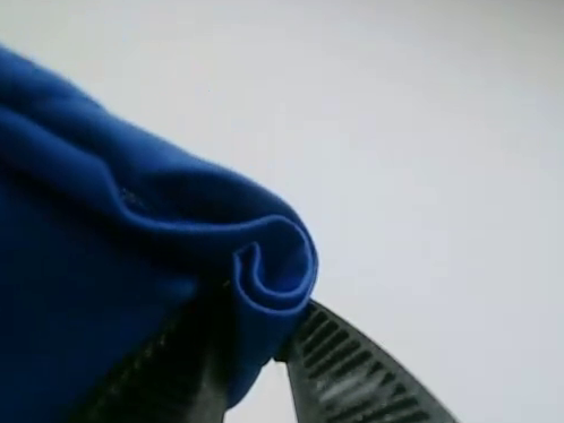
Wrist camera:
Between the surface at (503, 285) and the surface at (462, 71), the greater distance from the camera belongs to the surface at (462, 71).
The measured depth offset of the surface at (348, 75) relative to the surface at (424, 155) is 0.066 m.
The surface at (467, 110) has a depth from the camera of 0.465 m.
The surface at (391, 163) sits 0.431 m from the camera.
